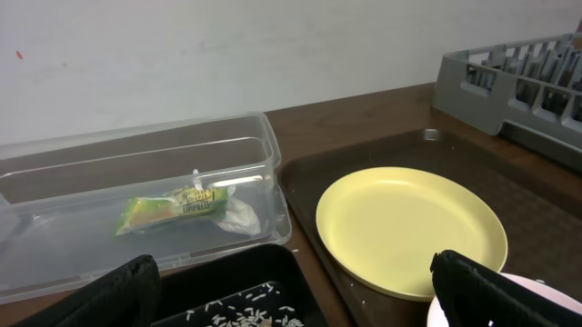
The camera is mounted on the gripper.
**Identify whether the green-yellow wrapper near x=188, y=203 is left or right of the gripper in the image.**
left

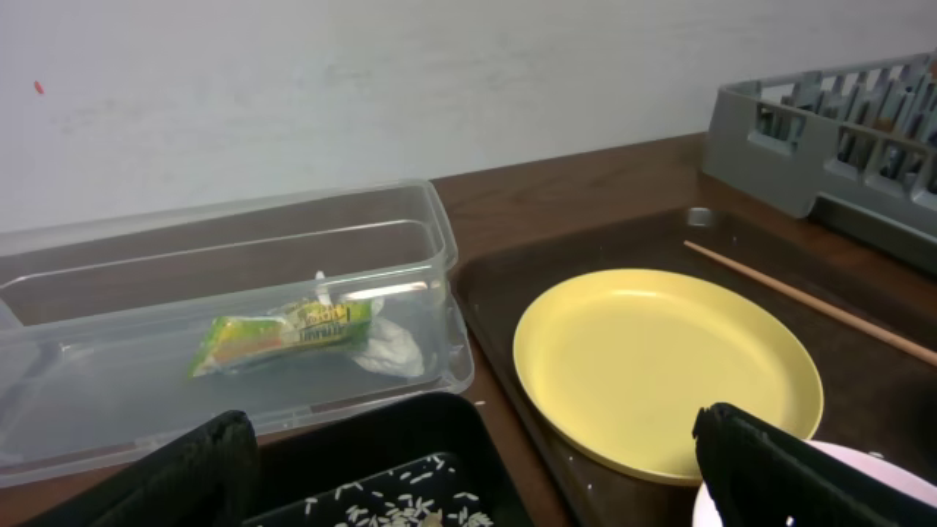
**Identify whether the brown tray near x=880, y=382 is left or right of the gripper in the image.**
right

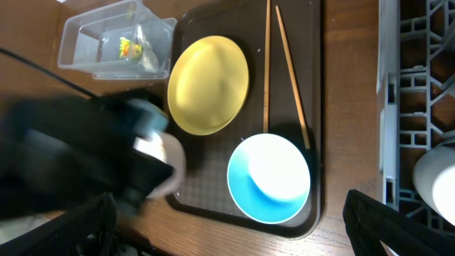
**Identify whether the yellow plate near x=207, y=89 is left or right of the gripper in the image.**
left

